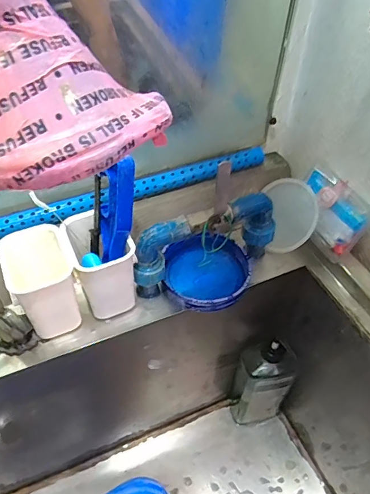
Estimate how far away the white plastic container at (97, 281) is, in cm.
51.7
